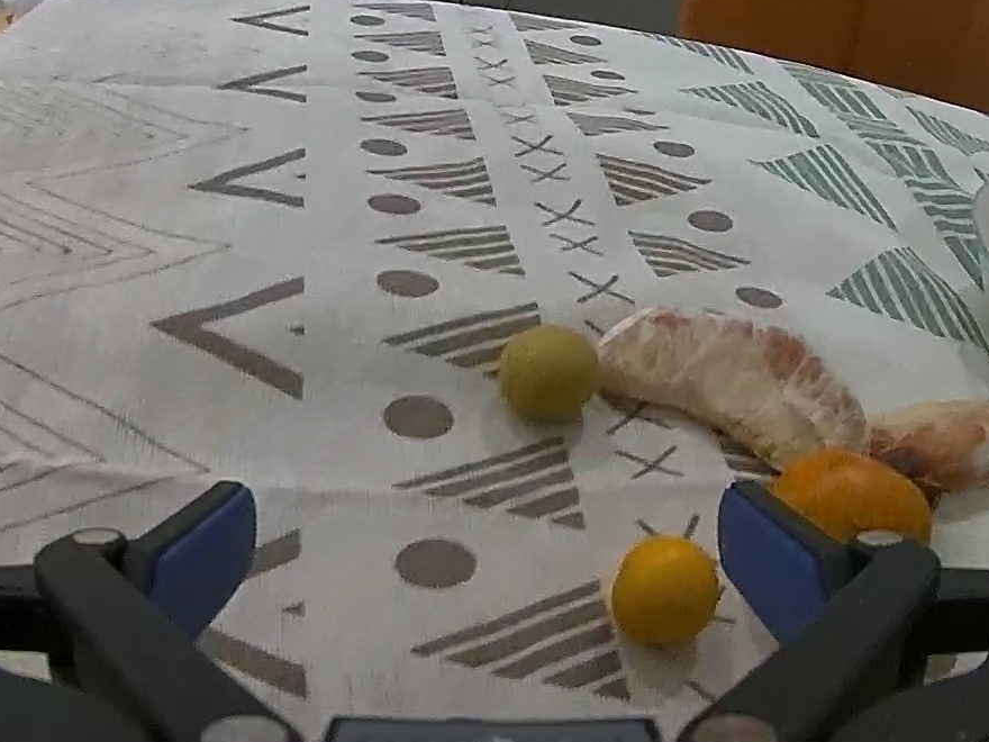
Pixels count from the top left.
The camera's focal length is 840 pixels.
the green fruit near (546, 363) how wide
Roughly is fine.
3 centimetres.
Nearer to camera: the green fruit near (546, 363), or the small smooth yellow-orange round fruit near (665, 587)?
The small smooth yellow-orange round fruit.
